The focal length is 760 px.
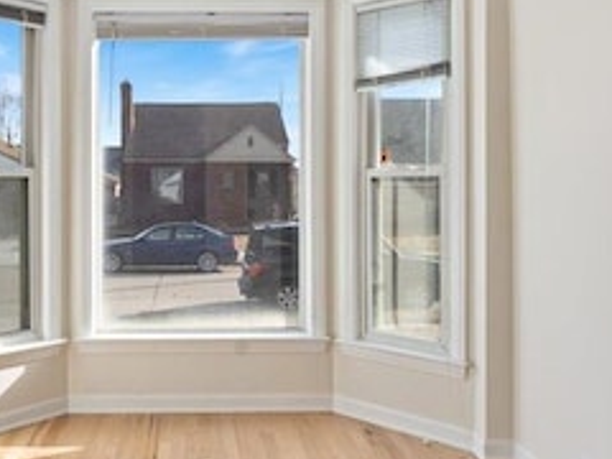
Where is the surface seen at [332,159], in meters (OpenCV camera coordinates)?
(0.12, -0.38, 4.03)

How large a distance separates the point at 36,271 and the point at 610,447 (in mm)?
2612

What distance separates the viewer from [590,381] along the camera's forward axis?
2.83 m

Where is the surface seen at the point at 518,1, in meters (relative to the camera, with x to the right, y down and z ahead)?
(0.87, -0.97, 3.32)

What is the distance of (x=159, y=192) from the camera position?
13.0 ft

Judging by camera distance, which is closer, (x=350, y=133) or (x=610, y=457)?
(x=610, y=457)

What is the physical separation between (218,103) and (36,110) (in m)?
0.95

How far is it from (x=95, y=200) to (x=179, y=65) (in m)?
0.84

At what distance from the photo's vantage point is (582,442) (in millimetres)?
2904

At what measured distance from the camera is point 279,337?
13.2ft

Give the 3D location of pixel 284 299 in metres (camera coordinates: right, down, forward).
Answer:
(-0.14, 0.37, 4.12)

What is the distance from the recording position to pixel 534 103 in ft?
10.6

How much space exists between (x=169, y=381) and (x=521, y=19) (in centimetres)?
241

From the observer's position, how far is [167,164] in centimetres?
397

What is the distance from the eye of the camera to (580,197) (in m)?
2.86

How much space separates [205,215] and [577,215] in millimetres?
1897

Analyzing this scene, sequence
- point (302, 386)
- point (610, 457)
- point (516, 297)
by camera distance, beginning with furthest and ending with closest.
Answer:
point (302, 386) > point (516, 297) > point (610, 457)

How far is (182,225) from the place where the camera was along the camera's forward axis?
13.2 ft

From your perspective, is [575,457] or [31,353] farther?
[31,353]

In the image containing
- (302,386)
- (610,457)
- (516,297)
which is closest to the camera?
(610,457)

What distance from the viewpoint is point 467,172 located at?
11.5 feet

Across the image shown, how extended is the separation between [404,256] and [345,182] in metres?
0.48
